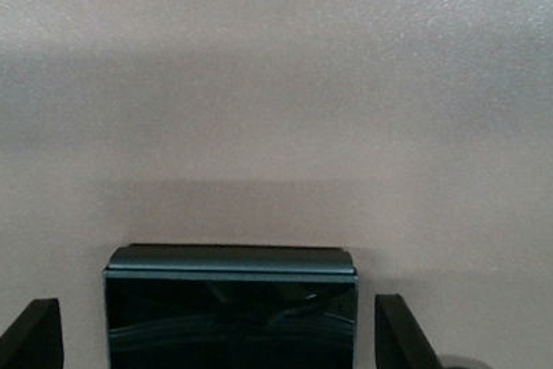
teleop check: sideways distance from claw to the black square folded phone seen at (233, 353)?
Answer: Something like 0.5 centimeters right.
In the wrist cam view, is the black square folded phone seen at (233, 353) up or down from where the gripper points, and by how much?
Answer: That's 0.6 centimeters down, gripper frame.
